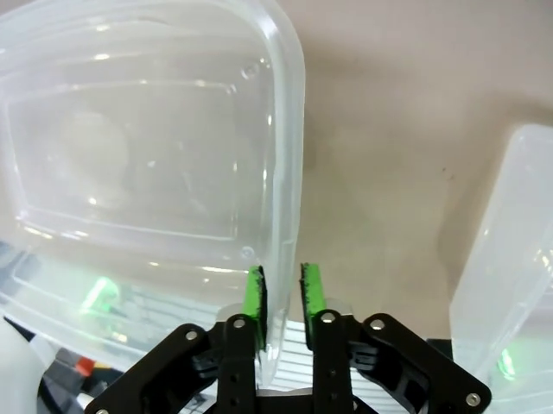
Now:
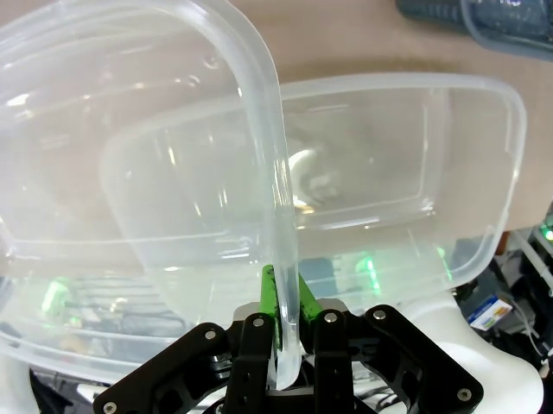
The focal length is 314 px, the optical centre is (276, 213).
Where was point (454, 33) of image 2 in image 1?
out of view
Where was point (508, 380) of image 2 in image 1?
out of view
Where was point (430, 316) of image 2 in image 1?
out of view
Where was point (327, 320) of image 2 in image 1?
on the gripper
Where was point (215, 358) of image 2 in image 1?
on the gripper
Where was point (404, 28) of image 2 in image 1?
out of view
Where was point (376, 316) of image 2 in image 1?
on the gripper
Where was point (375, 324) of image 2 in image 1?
on the gripper
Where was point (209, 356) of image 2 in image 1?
on the gripper
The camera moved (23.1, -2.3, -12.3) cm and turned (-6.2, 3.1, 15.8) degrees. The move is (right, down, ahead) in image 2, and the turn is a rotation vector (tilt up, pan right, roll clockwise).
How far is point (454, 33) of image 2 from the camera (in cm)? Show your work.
In image 1: out of view, so can't triangulate
Estimated depth ~ 23.1 cm
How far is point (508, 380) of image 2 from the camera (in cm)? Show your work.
In image 1: out of view, so can't triangulate
Estimated depth ~ 27.5 cm
